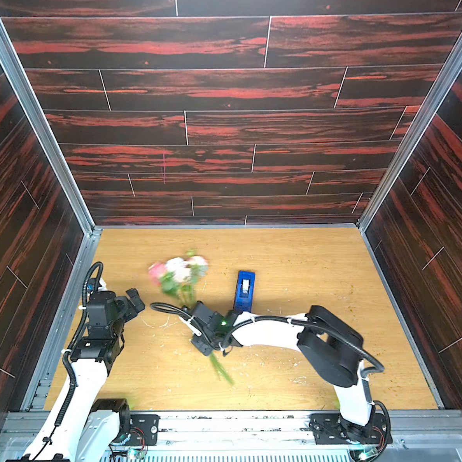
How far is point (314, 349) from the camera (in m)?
0.489
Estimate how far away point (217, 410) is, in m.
0.794
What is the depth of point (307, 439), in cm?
73.5
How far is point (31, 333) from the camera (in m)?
0.882
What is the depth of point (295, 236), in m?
1.190
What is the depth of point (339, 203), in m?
1.157
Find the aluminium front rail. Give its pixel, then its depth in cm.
(452, 436), 74.1 cm
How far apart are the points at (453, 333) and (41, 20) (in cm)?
134.6
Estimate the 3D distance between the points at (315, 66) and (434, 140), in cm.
43.1
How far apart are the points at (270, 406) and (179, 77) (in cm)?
94.5
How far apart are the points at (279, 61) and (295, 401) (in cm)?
93.0
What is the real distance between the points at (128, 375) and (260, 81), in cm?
92.4
